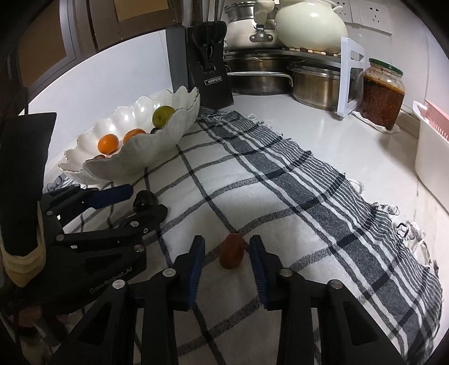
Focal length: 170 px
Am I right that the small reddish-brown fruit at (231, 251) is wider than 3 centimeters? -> Nope.
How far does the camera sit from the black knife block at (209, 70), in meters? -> It's 0.293 meters away.
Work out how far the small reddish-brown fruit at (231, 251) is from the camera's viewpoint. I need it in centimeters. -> Maybe 12.4 centimeters.
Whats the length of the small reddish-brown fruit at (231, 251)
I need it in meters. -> 0.030 meters, roughly.
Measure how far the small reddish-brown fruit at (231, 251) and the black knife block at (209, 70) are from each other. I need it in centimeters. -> 34.6 centimeters or so.
